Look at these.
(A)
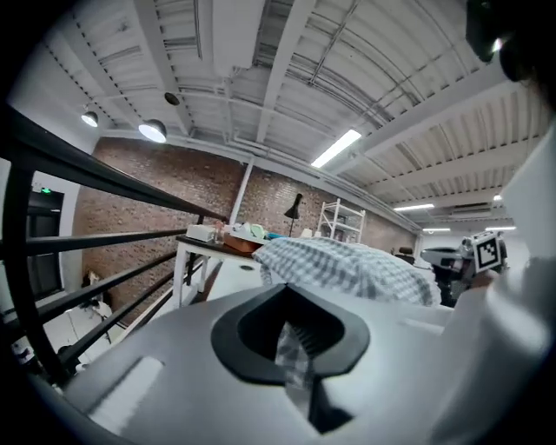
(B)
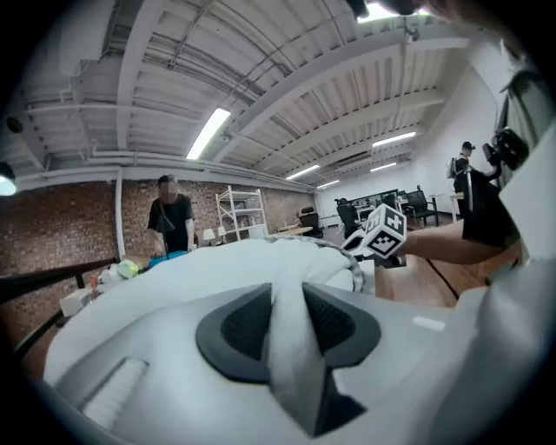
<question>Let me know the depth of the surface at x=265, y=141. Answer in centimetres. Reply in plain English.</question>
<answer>Looking through the camera, the surface at x=265, y=141 is about 294 cm away.</answer>
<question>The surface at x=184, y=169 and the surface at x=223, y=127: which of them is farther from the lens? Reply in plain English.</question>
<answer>Between the surface at x=184, y=169 and the surface at x=223, y=127, the more distant from the lens is the surface at x=184, y=169.</answer>
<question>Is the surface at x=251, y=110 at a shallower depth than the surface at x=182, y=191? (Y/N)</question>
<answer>Y</answer>
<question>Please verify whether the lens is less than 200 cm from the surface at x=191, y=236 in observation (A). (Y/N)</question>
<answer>Y</answer>
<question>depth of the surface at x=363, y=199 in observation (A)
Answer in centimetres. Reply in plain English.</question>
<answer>The surface at x=363, y=199 in observation (A) sits 388 cm from the camera.</answer>
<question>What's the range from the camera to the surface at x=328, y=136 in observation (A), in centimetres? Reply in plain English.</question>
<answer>The image puts the surface at x=328, y=136 in observation (A) at a depth of 190 cm.</answer>
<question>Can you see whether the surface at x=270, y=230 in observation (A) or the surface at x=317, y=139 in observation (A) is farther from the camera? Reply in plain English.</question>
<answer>Of the surface at x=270, y=230 in observation (A) and the surface at x=317, y=139 in observation (A), the more remote from the camera is the surface at x=270, y=230 in observation (A).</answer>
